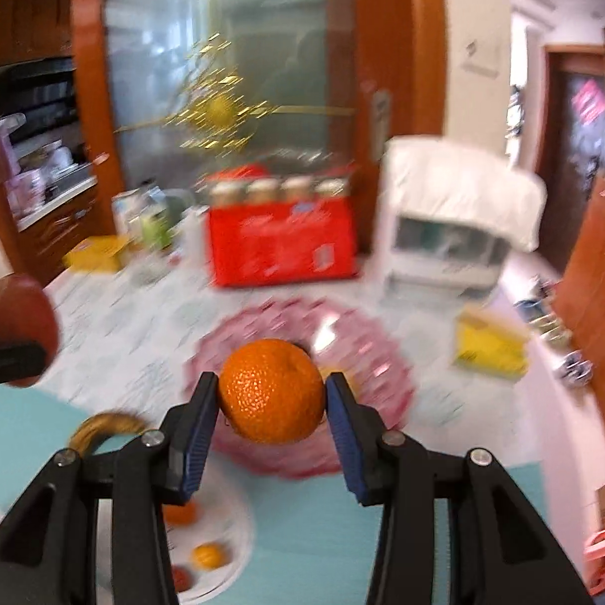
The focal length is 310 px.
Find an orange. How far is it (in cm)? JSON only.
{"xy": [272, 396], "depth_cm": 10.0}
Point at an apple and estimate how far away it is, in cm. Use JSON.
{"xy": [14, 313], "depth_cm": 11.6}
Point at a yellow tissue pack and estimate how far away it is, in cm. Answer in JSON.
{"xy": [491, 344], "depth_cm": 37.5}
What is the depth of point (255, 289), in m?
0.597
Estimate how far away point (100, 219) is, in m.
1.660
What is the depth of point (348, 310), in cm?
43.6
